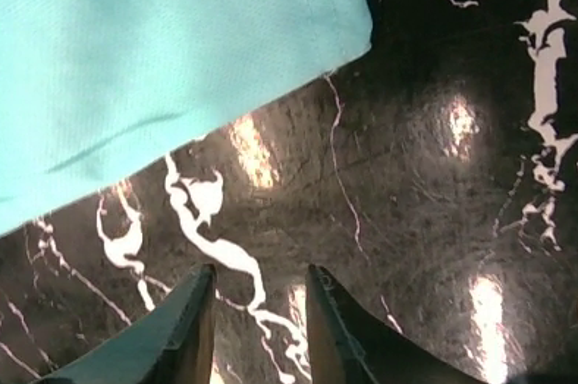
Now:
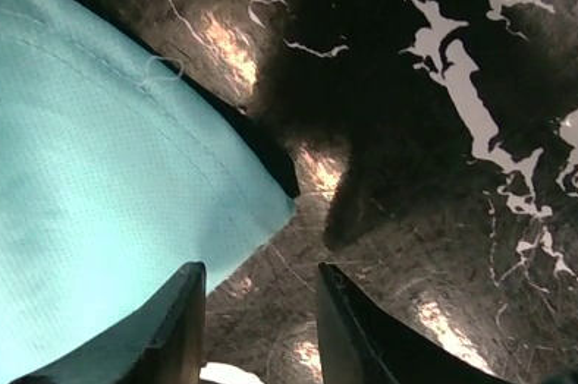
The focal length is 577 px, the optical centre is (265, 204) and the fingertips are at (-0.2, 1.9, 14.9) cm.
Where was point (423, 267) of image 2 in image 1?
[446, 203]
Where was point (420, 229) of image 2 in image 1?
[459, 171]
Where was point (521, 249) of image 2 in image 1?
[526, 211]
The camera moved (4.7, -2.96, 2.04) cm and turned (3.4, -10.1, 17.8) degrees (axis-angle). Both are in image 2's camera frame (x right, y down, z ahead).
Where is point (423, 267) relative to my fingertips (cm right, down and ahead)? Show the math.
In image 1: (446, 203)
Lens distortion: small
Without the rotation = (446, 203) rotated by (-3.4, 10.1, -17.8) degrees = (559, 162)
Disparity in x = 559 - 423 = 136 px
Pixels from centre = 559 - 265 = 294 px
Depth = (focal length × move right - pixels from centre × move ahead) / disparity = (577 × 4.7 - 294 × 2.04) / 136 = (2711.9 - 599.76) / 136 = 2112.14 / 136 = 15.5 cm
Right of the camera = (x - centre x) × depth / focal length = (423 - 265) × 15.5 / 577 = 4.2 cm
Down from the camera = (y - centre y) × depth / focal length = (267 - 204) × 15.5 / 577 = 1.7 cm
Offset = (right, down, depth) - fingertips = (4.2, 1.7, 15.5) - (-0.2, 1.9, 14.9) = (4.4, -0.2, 0.6) cm
Between the fingers? maybe
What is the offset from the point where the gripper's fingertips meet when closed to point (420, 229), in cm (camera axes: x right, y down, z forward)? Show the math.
In image 1: (459, 171)
Lens distortion: small
Without the rotation = (459, 171) rotated by (-3.4, 10.1, -17.8) degrees = (562, 125)
Disparity in x = 562 - 420 = 142 px
Pixels from centre = 562 - 265 = 297 px
Depth = (focal length × move right - pixels from centre × move ahead) / disparity = (577 × 4.7 - 297 × 2.04) / 142 = (2711.9 - 605.88) / 142 = 2106.02 / 142 = 14.8 cm
Right of the camera = (x - centre x) × depth / focal length = (420 - 265) × 14.8 / 577 = 4.0 cm
Down from the camera = (y - centre y) × depth / focal length = (229 - 204) × 14.8 / 577 = 0.6 cm
Offset = (right, down, depth) - fingertips = (4.0, 0.6, 14.8) - (-0.2, 1.9, 14.9) = (4.2, -1.3, -0.1) cm
Between the fingers? maybe
